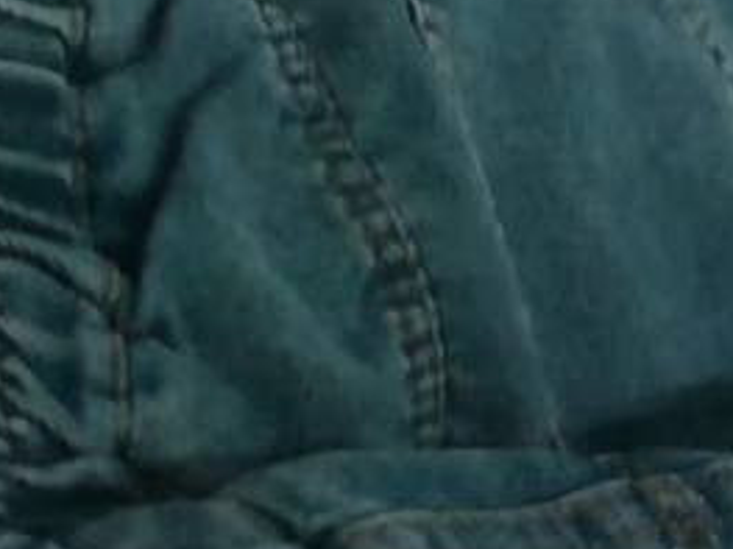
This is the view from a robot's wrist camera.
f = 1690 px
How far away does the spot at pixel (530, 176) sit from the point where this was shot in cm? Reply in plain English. Relative to the camera, the spot at pixel (530, 176) sits at a depth of 33.8 centimeters.
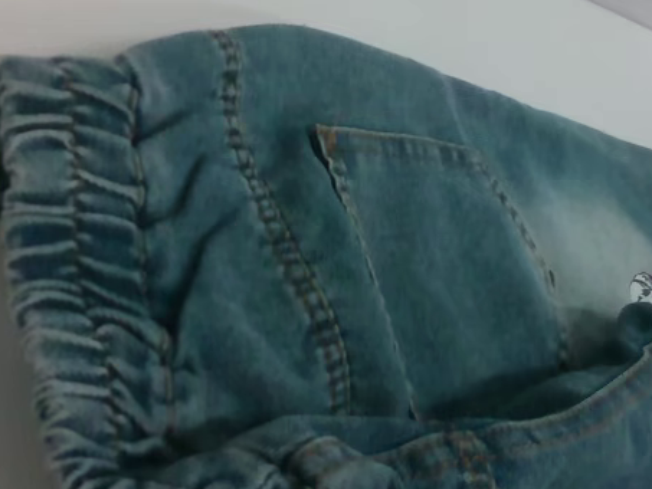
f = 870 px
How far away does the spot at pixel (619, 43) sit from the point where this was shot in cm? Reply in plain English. Relative to the camera, the spot at pixel (619, 43) sits at a depth of 58.3 centimeters.
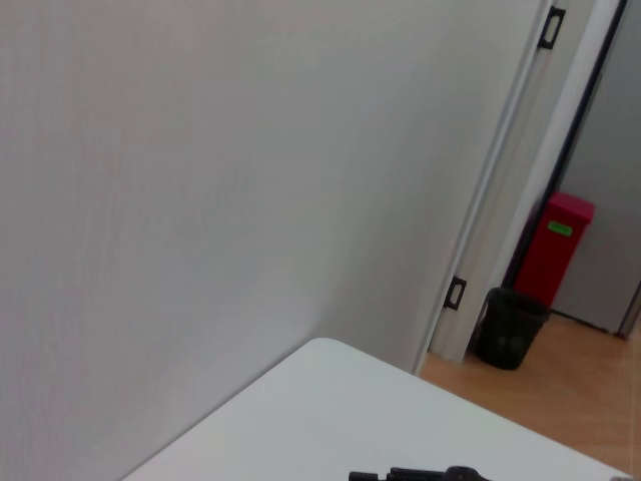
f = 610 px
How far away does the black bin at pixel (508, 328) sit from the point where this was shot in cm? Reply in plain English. Relative to the camera, the black bin at pixel (508, 328) sits at a depth of 239.2 centimeters.
